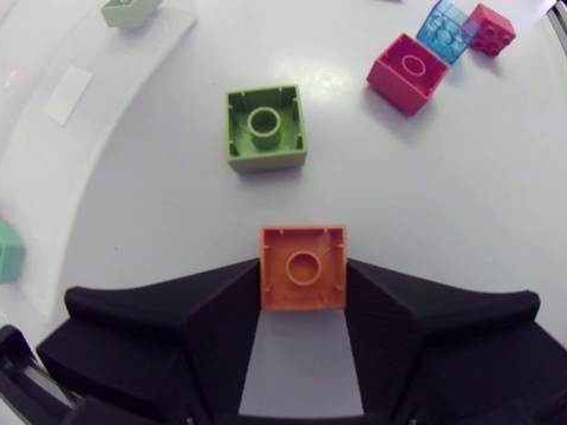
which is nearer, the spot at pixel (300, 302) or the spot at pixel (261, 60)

the spot at pixel (300, 302)

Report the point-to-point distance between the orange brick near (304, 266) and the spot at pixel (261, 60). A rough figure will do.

roughly 4 inches

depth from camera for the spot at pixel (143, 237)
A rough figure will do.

roughly 5 inches

